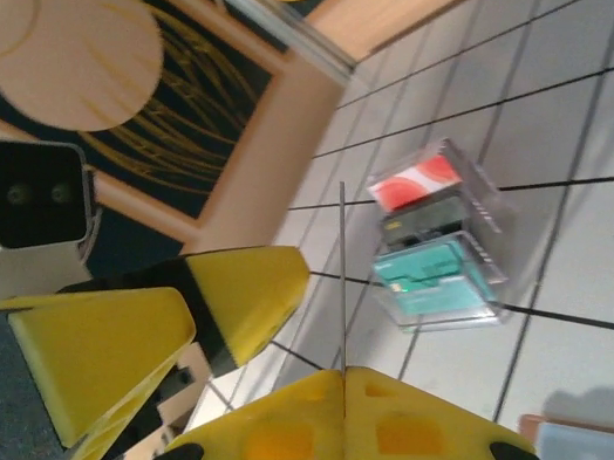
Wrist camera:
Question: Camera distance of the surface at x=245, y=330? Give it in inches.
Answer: 8.1

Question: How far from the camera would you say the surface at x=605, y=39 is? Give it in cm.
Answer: 35.8

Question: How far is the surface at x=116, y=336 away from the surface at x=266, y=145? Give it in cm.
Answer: 75.2

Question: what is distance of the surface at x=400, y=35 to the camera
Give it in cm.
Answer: 75.6

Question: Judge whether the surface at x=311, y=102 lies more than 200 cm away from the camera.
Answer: No.

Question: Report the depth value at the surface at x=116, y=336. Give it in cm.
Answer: 11.7

